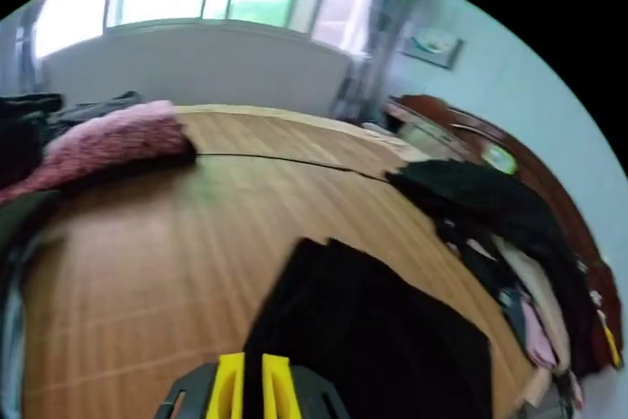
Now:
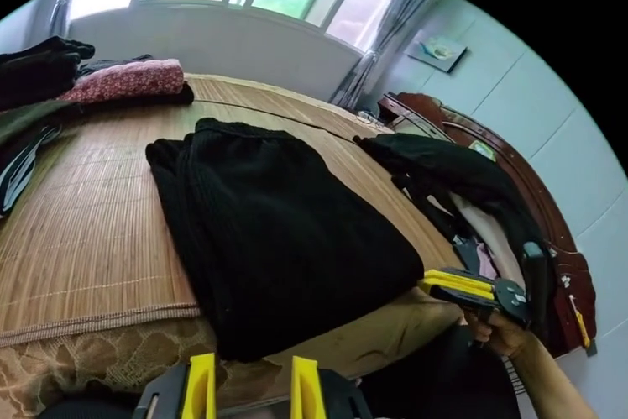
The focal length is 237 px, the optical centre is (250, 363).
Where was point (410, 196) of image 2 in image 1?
[454, 249]
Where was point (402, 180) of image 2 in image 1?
[444, 228]
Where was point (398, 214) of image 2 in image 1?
[453, 293]
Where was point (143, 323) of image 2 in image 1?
out of view
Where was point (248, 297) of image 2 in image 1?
out of view
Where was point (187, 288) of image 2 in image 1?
out of view
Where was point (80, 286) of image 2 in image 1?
out of view
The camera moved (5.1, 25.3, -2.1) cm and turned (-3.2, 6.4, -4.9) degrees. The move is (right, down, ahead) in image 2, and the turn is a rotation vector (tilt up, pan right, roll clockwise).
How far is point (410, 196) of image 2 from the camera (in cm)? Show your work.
Match in image 1: (454, 249)
Lens distortion: too large to triangulate
Depth by eye ≈ 60.1 cm
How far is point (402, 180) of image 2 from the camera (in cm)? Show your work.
Match in image 1: (444, 228)
Lens distortion: too large to triangulate
Depth by eye ≈ 60.3 cm
